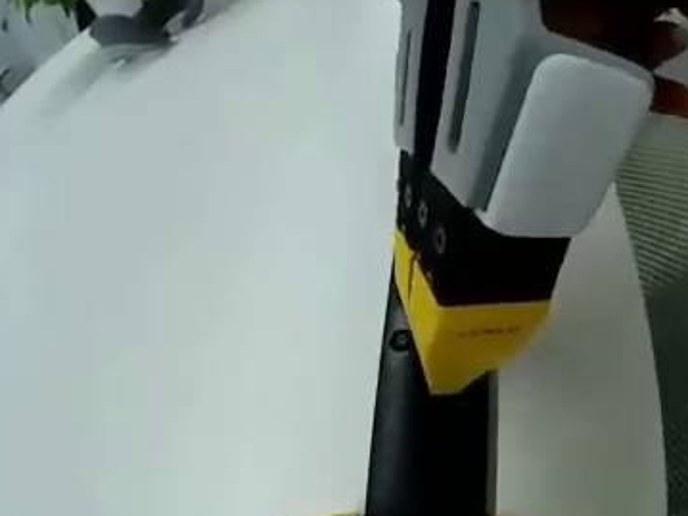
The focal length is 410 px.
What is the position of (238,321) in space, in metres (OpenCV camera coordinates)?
(-0.047, 0.026, 0.172)

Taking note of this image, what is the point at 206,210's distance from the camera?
0.219 m

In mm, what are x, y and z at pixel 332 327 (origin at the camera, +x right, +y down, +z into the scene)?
(-5, 27, 162)

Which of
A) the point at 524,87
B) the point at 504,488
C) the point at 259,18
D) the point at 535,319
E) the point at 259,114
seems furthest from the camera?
the point at 259,18

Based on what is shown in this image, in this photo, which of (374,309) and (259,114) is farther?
(259,114)

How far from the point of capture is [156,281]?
0.196 m

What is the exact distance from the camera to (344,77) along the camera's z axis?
0.920 ft

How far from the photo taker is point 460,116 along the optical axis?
65 mm

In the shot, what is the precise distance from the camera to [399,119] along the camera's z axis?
0.355 feet

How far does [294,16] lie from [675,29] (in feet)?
1.364

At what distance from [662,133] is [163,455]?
0.294 metres

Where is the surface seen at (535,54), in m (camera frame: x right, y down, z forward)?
(0.023, -0.027, 0.043)

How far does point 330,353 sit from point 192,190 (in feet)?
0.460

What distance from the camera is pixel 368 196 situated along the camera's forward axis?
0.658 ft

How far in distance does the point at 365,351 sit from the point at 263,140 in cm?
15.7

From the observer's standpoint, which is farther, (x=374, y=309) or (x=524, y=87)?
(x=374, y=309)

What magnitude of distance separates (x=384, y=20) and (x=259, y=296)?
30.9cm

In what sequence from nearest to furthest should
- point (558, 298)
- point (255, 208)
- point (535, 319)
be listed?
point (535, 319) → point (558, 298) → point (255, 208)

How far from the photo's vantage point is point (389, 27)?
1.089ft

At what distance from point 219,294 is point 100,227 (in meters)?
0.125

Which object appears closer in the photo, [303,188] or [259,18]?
[303,188]

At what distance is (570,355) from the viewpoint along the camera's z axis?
134mm

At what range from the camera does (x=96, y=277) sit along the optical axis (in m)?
0.209
